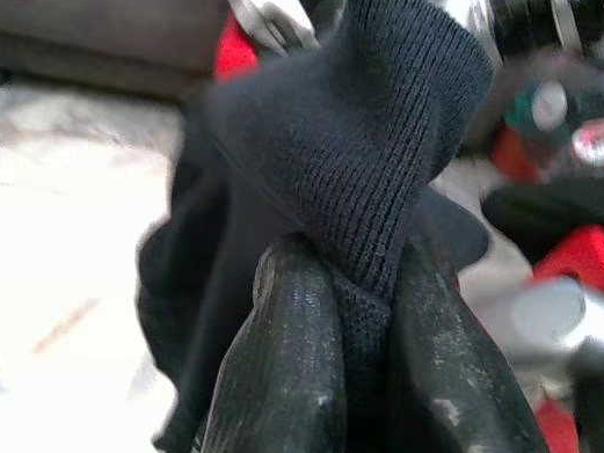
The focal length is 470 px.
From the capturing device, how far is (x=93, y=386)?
91.6cm

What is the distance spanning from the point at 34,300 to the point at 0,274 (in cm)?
11.6

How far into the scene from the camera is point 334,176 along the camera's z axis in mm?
75

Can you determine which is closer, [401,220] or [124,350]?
[401,220]

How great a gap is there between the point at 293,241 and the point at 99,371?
99.2cm

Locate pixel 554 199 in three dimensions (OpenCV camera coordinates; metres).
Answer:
(0.483, -0.051, 0.877)

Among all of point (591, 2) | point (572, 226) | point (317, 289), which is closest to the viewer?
point (317, 289)

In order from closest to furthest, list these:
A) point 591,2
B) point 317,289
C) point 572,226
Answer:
point 317,289
point 591,2
point 572,226

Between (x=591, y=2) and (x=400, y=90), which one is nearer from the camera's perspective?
(x=400, y=90)

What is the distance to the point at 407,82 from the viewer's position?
0.240 ft

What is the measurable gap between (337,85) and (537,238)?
935 mm

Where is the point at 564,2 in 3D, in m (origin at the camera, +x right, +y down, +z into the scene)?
(0.175, -0.149, 0.304)

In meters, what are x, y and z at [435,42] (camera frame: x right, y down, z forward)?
(0.021, -0.029, 0.073)

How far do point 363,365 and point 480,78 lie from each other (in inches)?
1.97

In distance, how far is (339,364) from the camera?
0.059 m

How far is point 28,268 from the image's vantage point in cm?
107.8

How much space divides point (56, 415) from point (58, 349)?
138 millimetres

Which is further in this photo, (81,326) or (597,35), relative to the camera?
(81,326)

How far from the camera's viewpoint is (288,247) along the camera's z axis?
7.4cm

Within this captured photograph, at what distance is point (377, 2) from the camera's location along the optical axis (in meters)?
0.076

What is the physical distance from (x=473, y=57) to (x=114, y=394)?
0.986 m

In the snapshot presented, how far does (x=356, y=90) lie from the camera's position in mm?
79

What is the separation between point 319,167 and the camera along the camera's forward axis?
7.8cm
